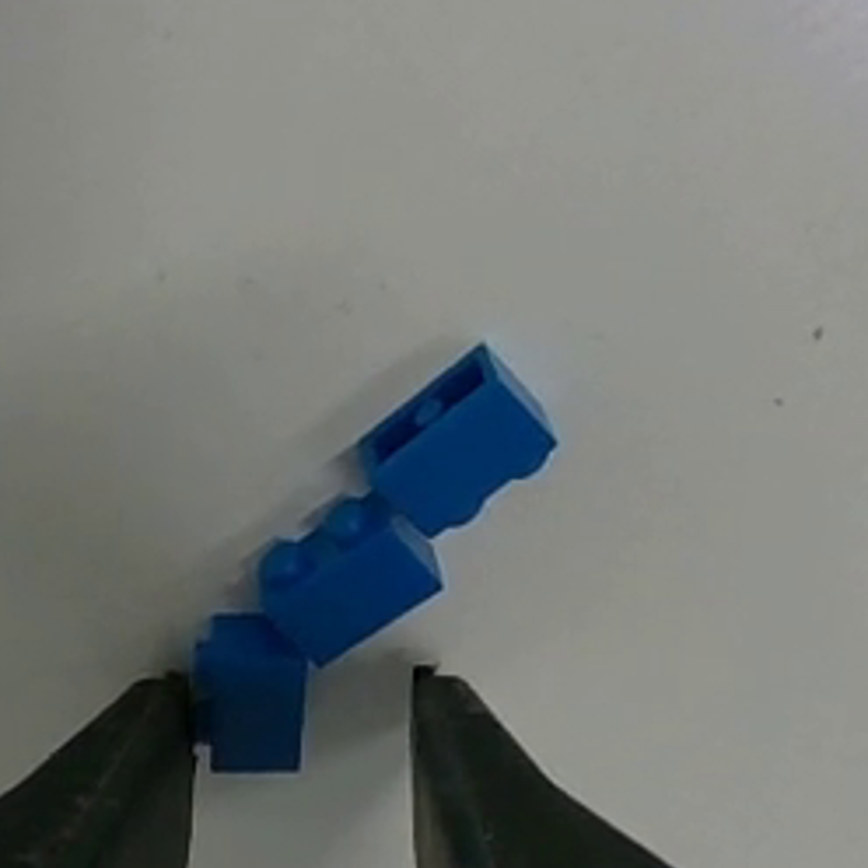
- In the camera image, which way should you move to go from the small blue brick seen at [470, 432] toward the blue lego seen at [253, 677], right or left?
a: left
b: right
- a
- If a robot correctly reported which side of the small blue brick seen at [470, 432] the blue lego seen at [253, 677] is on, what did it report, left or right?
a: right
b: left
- b
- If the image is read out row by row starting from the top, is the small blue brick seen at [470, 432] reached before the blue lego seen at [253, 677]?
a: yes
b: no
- a
